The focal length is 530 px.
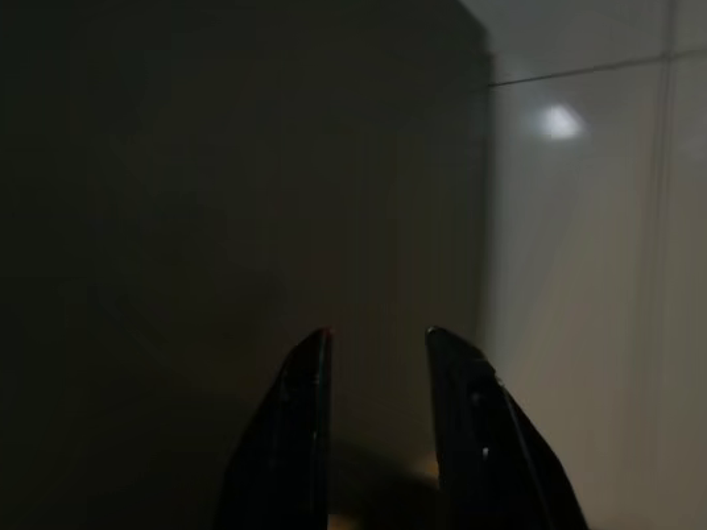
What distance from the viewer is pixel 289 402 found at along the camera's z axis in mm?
81

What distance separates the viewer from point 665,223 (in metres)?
0.60

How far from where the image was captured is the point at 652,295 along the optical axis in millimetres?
616

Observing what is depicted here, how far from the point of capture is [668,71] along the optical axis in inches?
23.45

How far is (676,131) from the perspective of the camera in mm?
594

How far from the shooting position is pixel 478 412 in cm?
7.9
